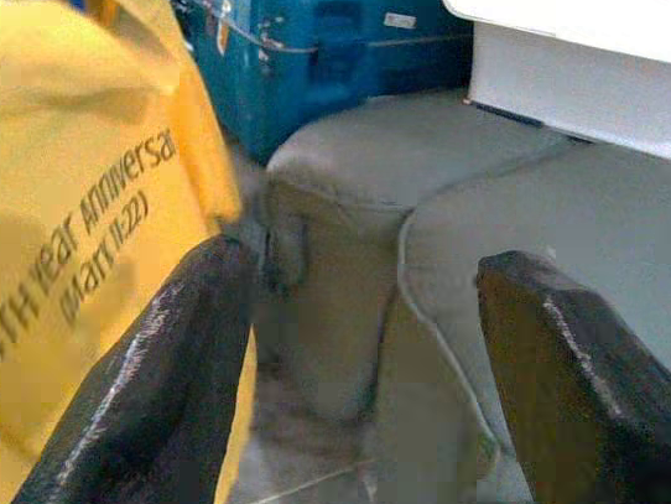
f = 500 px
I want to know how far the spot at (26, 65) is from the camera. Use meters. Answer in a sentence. The spot at (26, 65) lies at roughly 0.233 m from the camera.
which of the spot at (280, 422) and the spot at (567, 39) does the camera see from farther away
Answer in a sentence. Between the spot at (280, 422) and the spot at (567, 39), the object deeper in the scene is the spot at (280, 422).
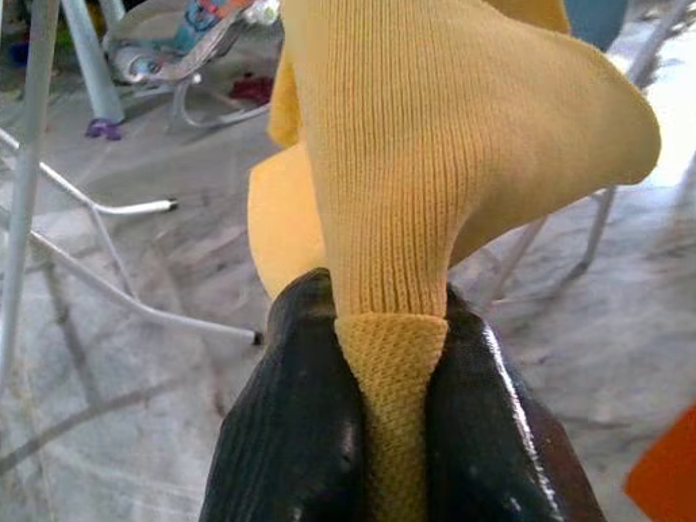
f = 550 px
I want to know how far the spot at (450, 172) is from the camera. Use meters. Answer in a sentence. The spot at (450, 172) lies at roughly 0.075 m from the camera.
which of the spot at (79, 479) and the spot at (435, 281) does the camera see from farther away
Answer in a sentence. Between the spot at (79, 479) and the spot at (435, 281), the object deeper in the scene is the spot at (79, 479).
